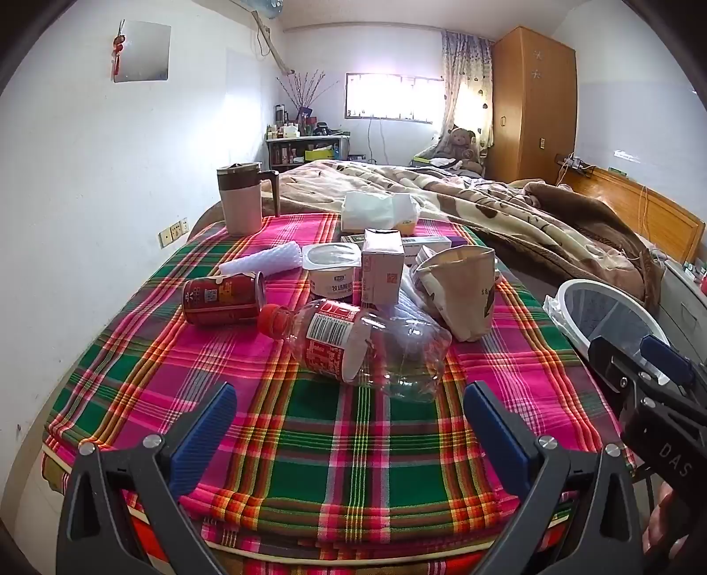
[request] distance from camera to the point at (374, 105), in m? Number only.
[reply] 2.158
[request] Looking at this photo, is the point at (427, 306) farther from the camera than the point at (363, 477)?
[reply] yes
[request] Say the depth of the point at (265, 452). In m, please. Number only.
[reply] 0.156
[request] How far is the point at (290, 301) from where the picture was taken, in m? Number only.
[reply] 0.303
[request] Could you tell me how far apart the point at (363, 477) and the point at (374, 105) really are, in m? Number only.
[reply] 2.910
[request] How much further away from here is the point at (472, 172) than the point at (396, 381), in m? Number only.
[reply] 1.978
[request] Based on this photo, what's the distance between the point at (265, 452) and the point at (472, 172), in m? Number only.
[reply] 2.693
